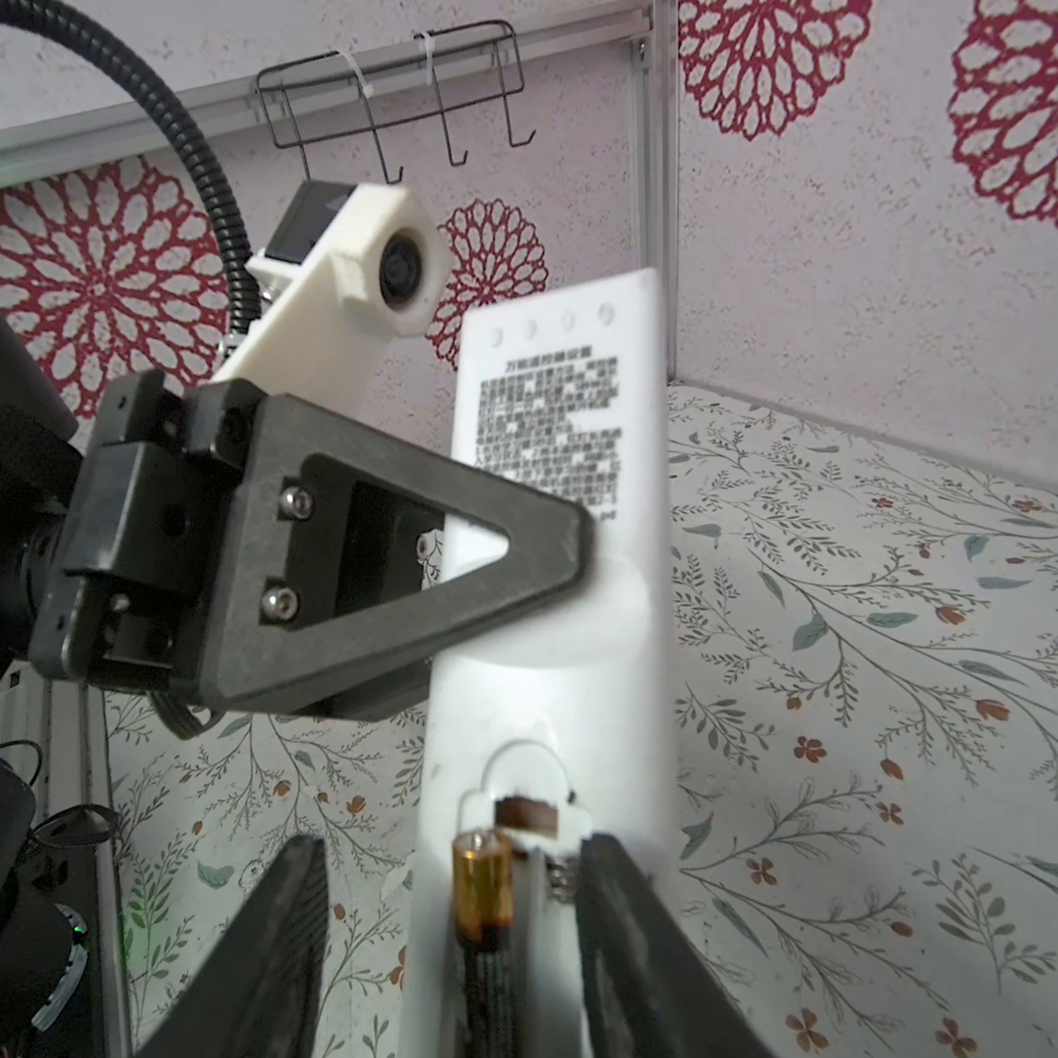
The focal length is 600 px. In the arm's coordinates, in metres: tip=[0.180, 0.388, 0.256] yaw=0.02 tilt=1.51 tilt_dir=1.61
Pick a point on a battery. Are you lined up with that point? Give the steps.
Battery: at (480, 848)
Where the gripper would land, going straight down: (464, 915)
Offset right in the image ≈ 0.005 m
Offset up in the image ≈ 0.007 m
Image right, in the arm's axes = (cos(yaw), sin(yaw)) = (cos(0.02), sin(0.02)) = (1.000, 0.020)
Image up, in the arm's axes = (-sin(yaw), cos(yaw)) = (-0.020, 1.000)
Move = offset right × image right + offset up × image up = 0.005 × (1.000, 0.020) + 0.007 × (-0.020, 1.000) = (0.005, 0.007) m
New position = tip + move = (0.180, 0.388) + (0.005, 0.007) = (0.185, 0.395) m
Length of the move = √(0.005² + 0.007²) = 0.009 m
Lined up (within 0.02 m)? 0.009 < 0.02, so yes
